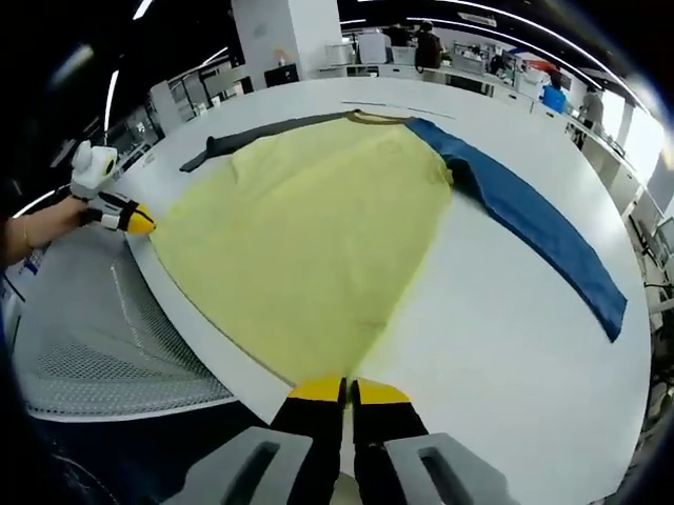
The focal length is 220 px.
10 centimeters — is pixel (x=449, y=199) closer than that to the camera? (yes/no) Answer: No
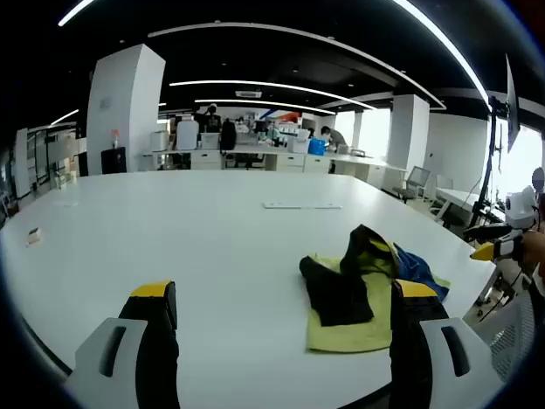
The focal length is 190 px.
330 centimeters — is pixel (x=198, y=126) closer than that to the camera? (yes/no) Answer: Yes
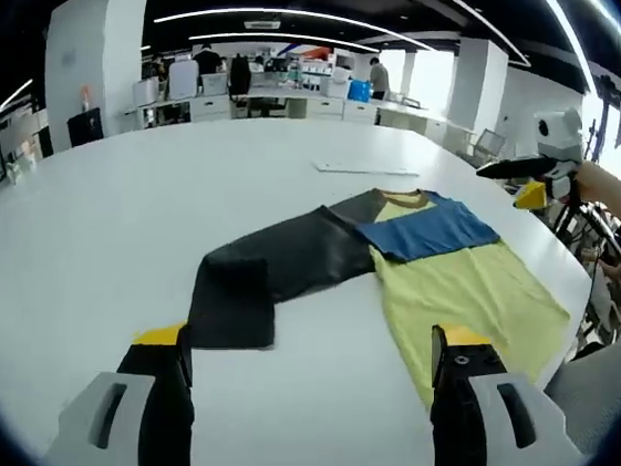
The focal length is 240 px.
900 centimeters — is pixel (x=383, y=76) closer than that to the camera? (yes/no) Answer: Yes
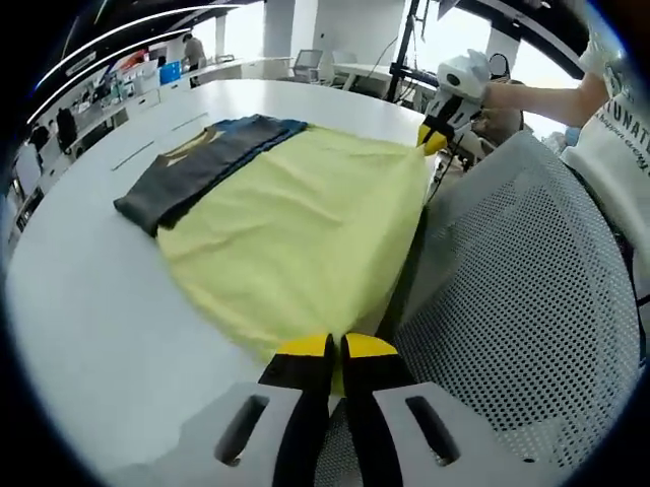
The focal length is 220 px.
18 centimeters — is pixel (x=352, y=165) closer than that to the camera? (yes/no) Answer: No
